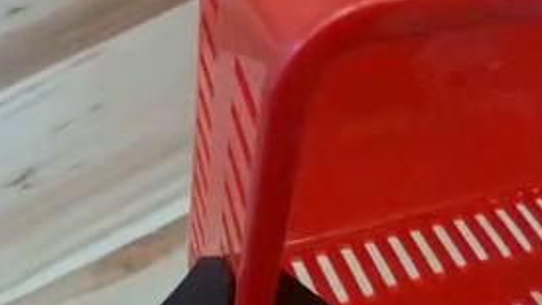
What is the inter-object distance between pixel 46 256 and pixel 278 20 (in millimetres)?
246

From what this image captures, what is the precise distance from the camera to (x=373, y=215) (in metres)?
0.184

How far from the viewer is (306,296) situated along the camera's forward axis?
8.9cm

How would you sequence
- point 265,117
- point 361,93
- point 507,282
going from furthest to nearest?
1. point 507,282
2. point 361,93
3. point 265,117

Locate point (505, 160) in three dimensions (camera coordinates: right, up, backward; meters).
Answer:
(0.065, -0.003, -0.191)

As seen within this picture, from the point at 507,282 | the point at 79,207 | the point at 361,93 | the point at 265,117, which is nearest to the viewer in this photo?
the point at 265,117

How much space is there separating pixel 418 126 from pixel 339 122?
0.078ft

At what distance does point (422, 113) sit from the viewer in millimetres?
169

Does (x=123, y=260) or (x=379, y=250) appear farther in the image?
(x=123, y=260)

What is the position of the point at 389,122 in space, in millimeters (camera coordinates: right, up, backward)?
(29, 7, -167)

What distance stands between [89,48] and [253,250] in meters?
0.198

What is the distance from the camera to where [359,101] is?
16.0 cm

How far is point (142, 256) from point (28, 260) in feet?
0.176

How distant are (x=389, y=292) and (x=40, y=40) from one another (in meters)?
0.166

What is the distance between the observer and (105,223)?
28.8cm

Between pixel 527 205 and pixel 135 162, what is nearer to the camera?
pixel 527 205

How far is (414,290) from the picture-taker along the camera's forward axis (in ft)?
0.581

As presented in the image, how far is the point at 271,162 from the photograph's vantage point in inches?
2.90

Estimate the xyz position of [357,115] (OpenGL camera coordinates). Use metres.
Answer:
(0.021, 0.009, -0.162)

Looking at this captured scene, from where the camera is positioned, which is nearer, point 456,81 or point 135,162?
point 456,81

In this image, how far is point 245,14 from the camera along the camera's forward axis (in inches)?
3.14

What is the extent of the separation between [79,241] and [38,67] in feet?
0.273

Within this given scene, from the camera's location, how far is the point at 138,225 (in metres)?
0.294
